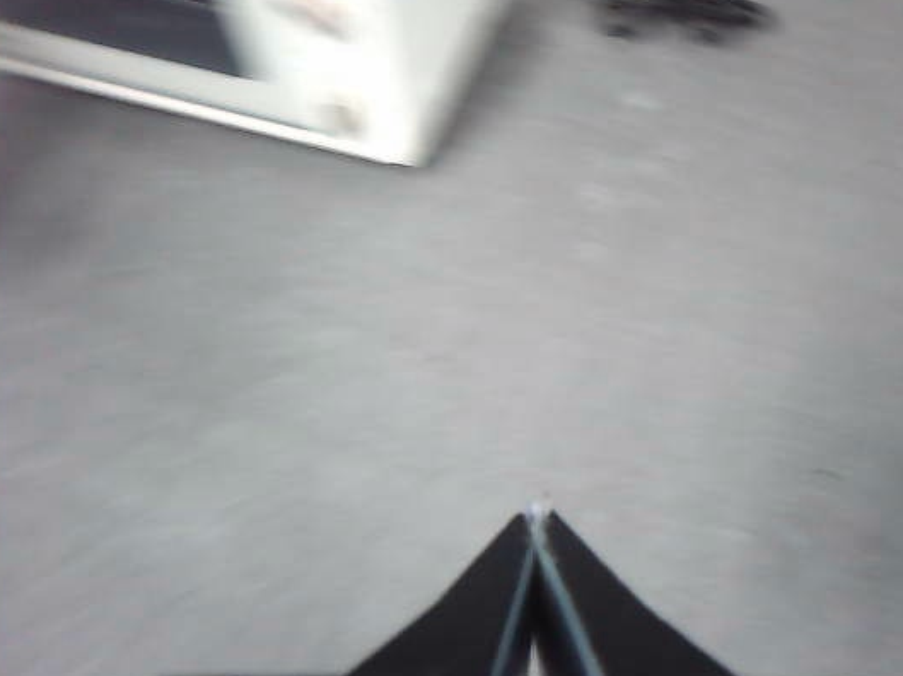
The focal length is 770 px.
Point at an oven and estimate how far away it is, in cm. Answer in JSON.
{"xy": [321, 62], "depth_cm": 45.1}
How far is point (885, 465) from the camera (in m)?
0.465
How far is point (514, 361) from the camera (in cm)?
49.2
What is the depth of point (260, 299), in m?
0.508
